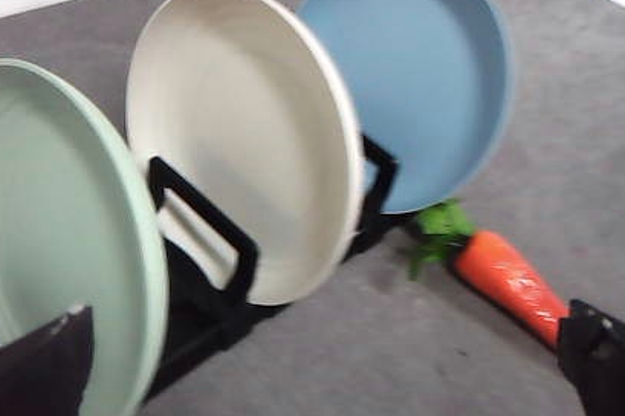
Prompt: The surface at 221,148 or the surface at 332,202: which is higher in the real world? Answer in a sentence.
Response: The one that's higher is the surface at 332,202.

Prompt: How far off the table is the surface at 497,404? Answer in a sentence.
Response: The surface at 497,404 is 0.000 meters above the table.

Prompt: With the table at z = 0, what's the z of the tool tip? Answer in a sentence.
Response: To bring its tips level with the table, the hand must descend 0.289 meters.

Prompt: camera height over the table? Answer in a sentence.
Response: The lens's height over the table is 0.397 meters.

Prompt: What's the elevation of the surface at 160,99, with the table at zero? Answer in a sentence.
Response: Measured up from the table, the surface at 160,99 is at 0.100 meters.

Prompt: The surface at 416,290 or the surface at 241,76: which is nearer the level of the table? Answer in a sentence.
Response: The one that's lower is the surface at 416,290.

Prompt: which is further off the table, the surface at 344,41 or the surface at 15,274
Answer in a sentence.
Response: Of the surface at 344,41 and the surface at 15,274, the surface at 344,41 is higher.

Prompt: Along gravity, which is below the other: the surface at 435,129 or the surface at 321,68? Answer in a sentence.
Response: The one that's lower is the surface at 435,129.

